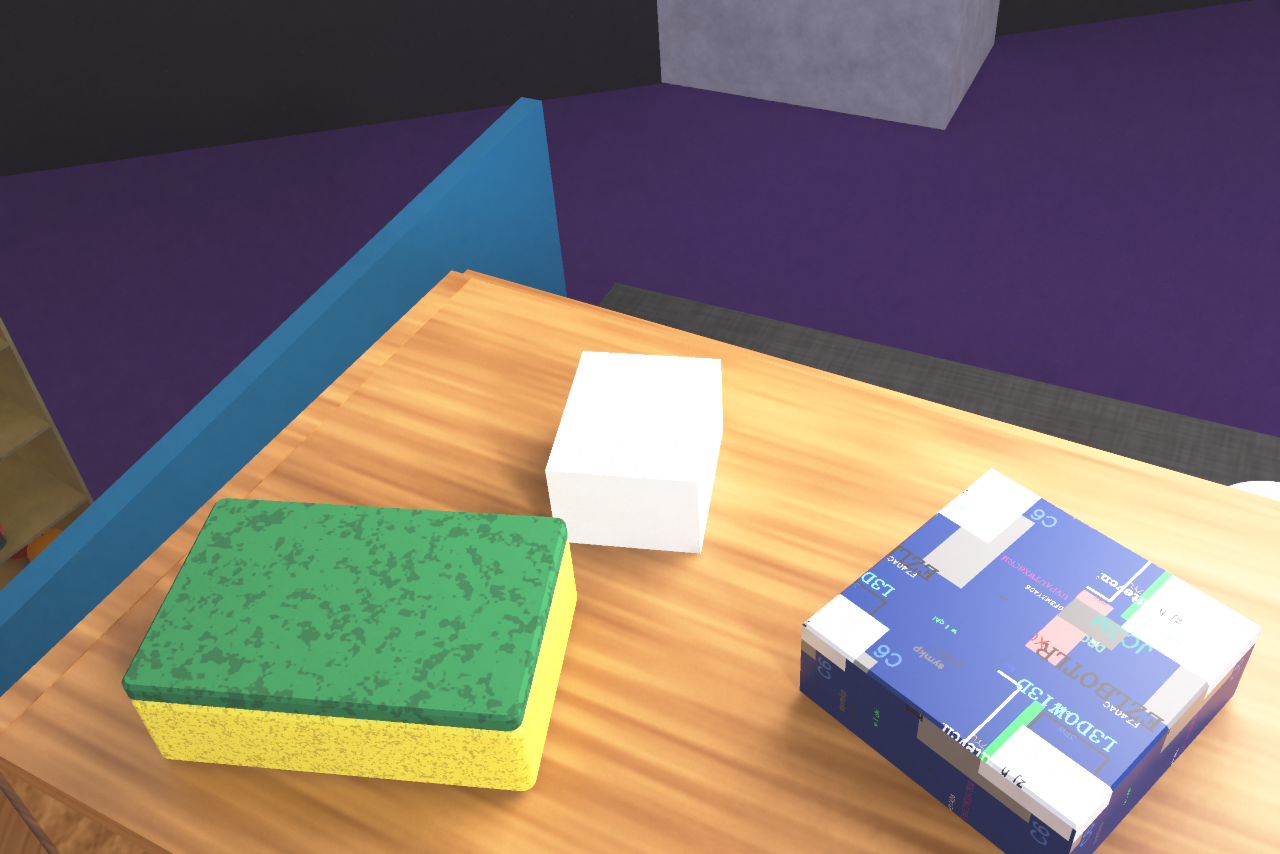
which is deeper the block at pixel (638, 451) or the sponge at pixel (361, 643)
block
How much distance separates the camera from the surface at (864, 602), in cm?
31.2
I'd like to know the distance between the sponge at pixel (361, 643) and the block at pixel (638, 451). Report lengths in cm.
9.4
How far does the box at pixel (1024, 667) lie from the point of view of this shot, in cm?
29.5
